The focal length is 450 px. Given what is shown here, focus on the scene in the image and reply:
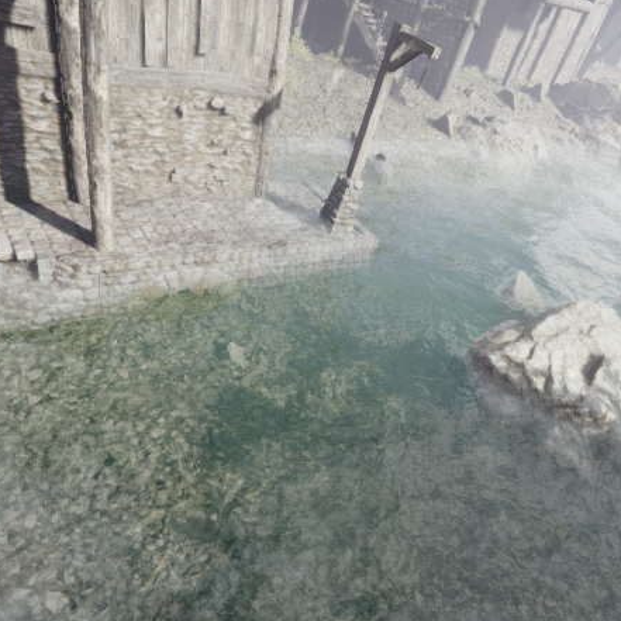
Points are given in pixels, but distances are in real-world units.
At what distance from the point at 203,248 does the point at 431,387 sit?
20.8 ft

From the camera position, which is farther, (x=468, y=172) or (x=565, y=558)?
(x=468, y=172)

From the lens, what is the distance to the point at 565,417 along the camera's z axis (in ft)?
30.6

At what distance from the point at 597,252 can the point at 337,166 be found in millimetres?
11668

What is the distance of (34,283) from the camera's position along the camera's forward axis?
30.2 feet

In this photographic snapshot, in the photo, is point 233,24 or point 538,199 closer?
point 233,24

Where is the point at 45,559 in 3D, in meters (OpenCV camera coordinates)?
(-3.73, 3.52, 6.00)

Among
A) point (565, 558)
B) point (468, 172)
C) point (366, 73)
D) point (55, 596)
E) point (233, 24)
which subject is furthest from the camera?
point (366, 73)

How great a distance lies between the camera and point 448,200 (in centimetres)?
1893

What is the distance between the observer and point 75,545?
20.5ft

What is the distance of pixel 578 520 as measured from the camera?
858 centimetres

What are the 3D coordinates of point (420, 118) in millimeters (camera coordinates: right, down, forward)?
(5360, -9209, 23111)

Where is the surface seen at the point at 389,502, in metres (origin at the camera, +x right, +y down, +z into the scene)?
(1.44, 3.54, 7.97)

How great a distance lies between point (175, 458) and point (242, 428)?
1.38 metres

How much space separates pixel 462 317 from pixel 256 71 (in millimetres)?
8502

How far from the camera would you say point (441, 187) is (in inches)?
768

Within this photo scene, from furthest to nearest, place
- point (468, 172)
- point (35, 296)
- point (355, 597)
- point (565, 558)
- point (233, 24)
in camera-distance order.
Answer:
point (468, 172)
point (233, 24)
point (35, 296)
point (565, 558)
point (355, 597)

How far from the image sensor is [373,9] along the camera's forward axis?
2395 centimetres

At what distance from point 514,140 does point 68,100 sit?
2090 centimetres

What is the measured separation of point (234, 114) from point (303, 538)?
1030 cm

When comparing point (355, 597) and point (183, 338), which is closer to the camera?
point (355, 597)

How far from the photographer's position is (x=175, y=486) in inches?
287

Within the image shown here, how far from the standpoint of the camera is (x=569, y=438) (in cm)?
935
